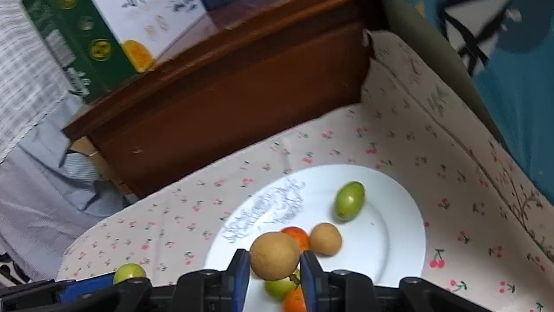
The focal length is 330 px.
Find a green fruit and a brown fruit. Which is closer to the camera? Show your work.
Green fruit: pixel (351, 197), depth ≈ 28.0 cm
Brown fruit: pixel (273, 250), depth ≈ 14.2 cm
Depths: 14.2 < 28.0
Answer: brown fruit
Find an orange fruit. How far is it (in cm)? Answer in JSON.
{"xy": [295, 308], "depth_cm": 22.7}
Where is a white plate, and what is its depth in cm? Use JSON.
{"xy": [385, 241], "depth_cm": 25.7}
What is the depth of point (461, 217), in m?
0.241
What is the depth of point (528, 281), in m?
0.171
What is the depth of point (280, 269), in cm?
14.0
